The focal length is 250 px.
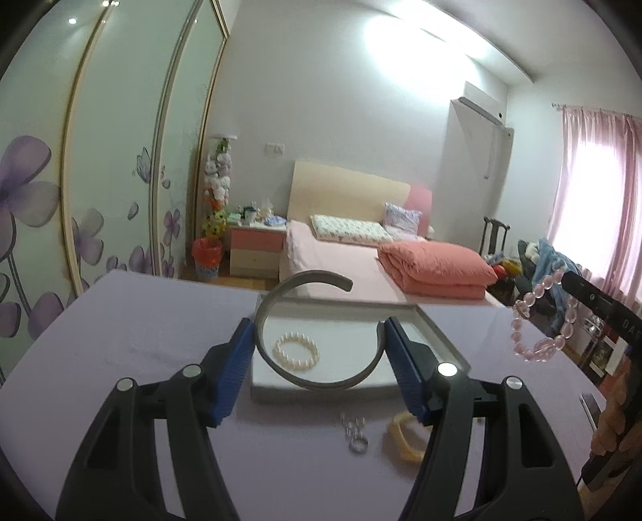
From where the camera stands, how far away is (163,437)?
170mm

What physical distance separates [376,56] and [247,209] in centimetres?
203.8

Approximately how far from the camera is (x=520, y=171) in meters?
2.127

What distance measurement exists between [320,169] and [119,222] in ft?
5.634

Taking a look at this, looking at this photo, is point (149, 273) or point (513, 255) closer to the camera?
point (149, 273)

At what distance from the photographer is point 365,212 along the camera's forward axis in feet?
7.660

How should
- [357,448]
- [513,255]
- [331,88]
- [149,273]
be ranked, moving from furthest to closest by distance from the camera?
[513,255]
[331,88]
[149,273]
[357,448]

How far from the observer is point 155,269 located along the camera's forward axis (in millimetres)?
1375

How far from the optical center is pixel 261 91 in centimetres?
181.4

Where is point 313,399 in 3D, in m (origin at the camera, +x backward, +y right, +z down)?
(-0.266, -0.008, 0.167)

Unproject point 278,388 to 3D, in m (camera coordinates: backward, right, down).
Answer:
(-0.249, -0.048, 0.142)

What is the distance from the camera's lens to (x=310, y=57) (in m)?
1.741

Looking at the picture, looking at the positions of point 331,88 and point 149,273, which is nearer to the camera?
point 149,273

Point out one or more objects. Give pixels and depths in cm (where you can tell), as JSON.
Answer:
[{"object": "grey open bangle", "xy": [316, 386]}, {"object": "grey tray", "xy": [440, 334], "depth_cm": 40.0}, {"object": "purple tablecloth", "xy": [132, 340], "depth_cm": 27.9}, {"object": "pearl bracelet", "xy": [296, 352]}]

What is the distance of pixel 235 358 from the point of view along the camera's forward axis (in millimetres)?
90

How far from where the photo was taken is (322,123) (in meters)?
2.025

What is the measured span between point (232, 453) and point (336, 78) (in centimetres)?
258.2

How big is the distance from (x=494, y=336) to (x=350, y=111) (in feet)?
7.358
